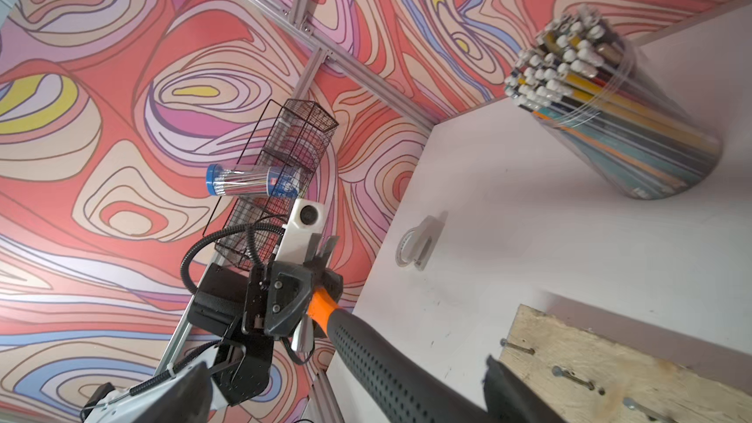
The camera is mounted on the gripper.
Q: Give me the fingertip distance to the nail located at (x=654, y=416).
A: About 262 millimeters from the nail located at (x=654, y=416).
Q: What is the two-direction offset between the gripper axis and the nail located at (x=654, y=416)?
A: The gripper should go 218 millimeters right and 129 millimeters down.
